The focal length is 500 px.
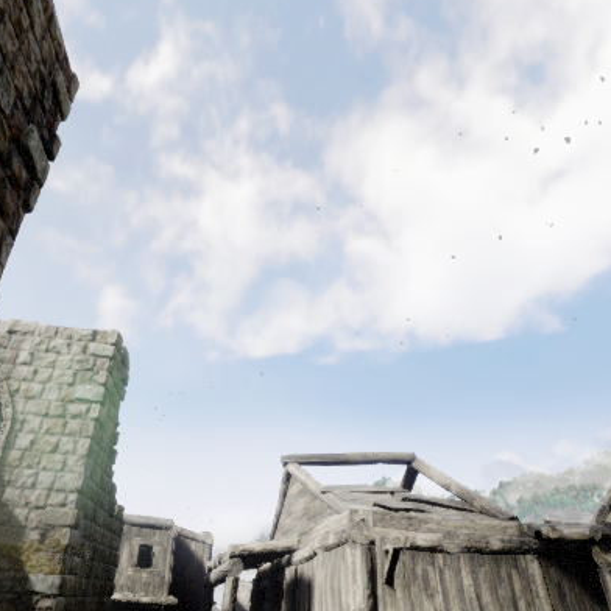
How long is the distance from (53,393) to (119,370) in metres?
2.00

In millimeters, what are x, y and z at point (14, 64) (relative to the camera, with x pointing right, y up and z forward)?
(-3148, 2594, 5120)

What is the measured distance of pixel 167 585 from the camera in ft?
64.7

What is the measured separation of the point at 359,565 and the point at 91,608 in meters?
7.15

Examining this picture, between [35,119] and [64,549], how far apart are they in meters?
8.72

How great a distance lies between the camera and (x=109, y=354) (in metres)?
12.1

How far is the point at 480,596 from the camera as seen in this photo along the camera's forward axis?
12783mm

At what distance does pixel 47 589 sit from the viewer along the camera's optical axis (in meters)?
9.38

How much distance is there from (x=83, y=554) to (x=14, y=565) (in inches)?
71.6

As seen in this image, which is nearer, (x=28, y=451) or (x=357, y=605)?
(x=28, y=451)

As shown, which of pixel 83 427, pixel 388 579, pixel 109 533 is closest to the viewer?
pixel 388 579

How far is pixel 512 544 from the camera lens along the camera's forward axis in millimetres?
13738

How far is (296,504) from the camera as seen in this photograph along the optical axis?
55.9ft

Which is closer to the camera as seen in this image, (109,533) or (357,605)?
(357,605)

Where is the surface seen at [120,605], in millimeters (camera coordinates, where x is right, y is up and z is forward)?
(-8154, -13210, 20456)

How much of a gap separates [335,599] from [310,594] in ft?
6.74

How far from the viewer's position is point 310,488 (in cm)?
1565

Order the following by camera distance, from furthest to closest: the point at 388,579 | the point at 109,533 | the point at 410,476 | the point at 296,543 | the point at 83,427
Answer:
1. the point at 410,476
2. the point at 296,543
3. the point at 109,533
4. the point at 83,427
5. the point at 388,579

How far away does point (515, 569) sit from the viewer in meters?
13.5

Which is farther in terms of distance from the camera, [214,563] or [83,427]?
[214,563]

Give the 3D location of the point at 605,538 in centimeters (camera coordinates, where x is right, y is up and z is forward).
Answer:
(668, -532, 1210)

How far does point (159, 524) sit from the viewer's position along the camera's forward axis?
20.8 m

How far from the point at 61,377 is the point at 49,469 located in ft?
7.41
